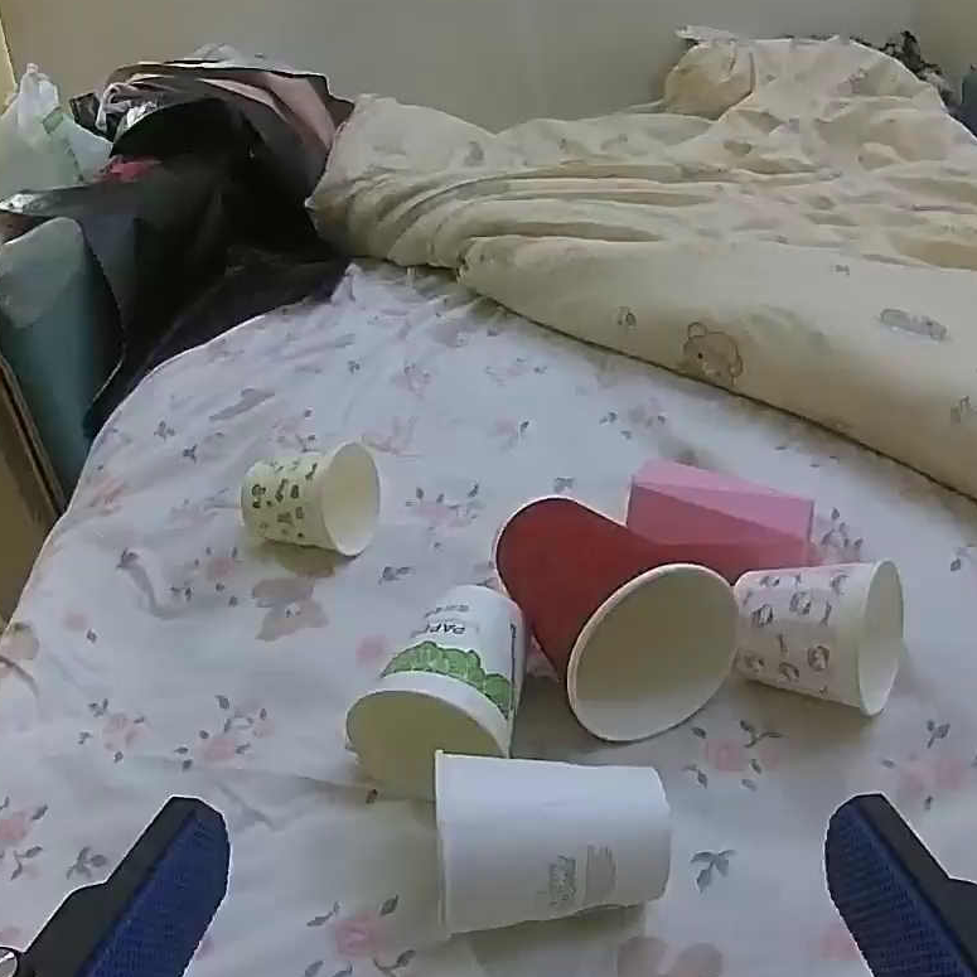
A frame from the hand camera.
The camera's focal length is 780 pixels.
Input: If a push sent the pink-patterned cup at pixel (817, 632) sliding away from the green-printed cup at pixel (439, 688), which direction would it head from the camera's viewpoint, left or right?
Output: Right
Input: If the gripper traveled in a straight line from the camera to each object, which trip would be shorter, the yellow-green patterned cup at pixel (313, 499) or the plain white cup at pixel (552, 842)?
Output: The plain white cup
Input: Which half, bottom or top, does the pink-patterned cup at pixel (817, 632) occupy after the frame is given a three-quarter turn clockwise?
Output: Top
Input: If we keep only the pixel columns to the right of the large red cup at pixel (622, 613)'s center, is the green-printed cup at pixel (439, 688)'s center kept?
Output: No
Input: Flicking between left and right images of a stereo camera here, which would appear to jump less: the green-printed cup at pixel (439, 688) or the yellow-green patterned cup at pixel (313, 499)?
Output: The yellow-green patterned cup
